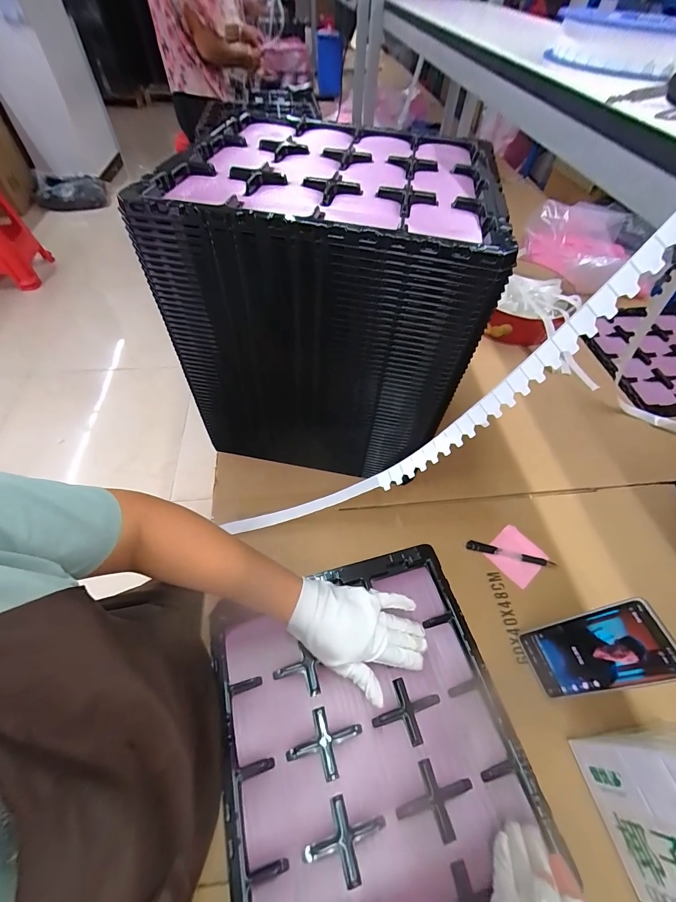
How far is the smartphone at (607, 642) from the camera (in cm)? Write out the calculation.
Edge pixels: (528, 659), (670, 635)
Physical span across the view: about 17.0 cm
Span in pixels = sqrt((670 - 528)^2 + (659 - 635)^2) = 144 px
Focal length: about 350 px
Depth = focal length * physical span / span in pixels = 350 * 17.0 / 144 = 41.3 cm
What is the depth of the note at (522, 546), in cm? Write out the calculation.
Edge pixels: (494, 537), (537, 574)
Physical span across the view: about 9.1 cm
Span in pixels = sqrt((537 - 494)^2 + (574 - 537)^2) = 57 px
Depth = focal length * physical span / span in pixels = 350 * 9.1 / 57 = 55.9 cm
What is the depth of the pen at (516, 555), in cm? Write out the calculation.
Edge pixels: (465, 544), (555, 564)
Physical span across the view: about 14.6 cm
Span in pixels = sqrt((555 - 465)^2 + (564 - 544)^2) = 92 px
Depth = focal length * physical span / span in pixels = 350 * 14.6 / 92 = 55.5 cm
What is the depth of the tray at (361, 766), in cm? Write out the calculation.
Edge pixels: (225, 847), (567, 847)
Physical span across the view: about 41.2 cm
Span in pixels = 567 - 225 = 342 px
Depth = focal length * physical span / span in pixels = 350 * 41.2 / 342 = 42.2 cm
